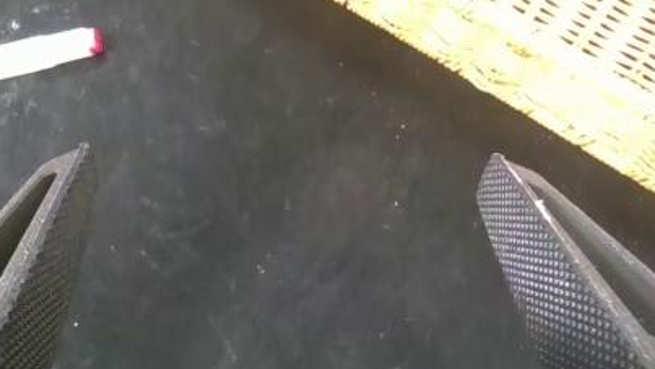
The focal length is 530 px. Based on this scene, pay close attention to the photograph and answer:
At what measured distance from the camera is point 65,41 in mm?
276

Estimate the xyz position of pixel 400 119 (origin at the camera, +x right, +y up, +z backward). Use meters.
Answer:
(0.037, 0.033, -0.282)

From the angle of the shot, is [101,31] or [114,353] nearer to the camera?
[114,353]

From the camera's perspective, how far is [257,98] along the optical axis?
283mm

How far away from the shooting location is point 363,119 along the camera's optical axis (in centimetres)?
28.2

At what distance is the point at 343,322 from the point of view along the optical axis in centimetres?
27.0

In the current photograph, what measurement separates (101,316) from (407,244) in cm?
16.6

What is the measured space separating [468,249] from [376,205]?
5.0 centimetres

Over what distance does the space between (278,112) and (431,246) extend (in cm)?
10.4

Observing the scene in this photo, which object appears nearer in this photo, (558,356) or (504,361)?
(558,356)

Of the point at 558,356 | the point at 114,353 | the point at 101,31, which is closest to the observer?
the point at 558,356

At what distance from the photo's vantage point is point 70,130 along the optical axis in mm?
280

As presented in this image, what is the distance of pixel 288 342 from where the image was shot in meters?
0.268

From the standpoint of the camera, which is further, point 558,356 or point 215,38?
point 215,38

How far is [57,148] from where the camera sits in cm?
27.9

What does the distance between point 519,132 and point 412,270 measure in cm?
8.8

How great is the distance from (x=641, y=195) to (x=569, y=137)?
4.4 cm

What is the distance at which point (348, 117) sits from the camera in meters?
0.282

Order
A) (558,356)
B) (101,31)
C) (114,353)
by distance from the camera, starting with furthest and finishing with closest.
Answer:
(101,31)
(114,353)
(558,356)

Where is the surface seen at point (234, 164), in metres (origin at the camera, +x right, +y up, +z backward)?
(-0.050, 0.010, -0.279)

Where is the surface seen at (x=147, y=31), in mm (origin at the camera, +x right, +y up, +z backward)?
(-101, 86, -287)

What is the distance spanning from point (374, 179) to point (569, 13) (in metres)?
0.127

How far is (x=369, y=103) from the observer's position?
28.3 centimetres
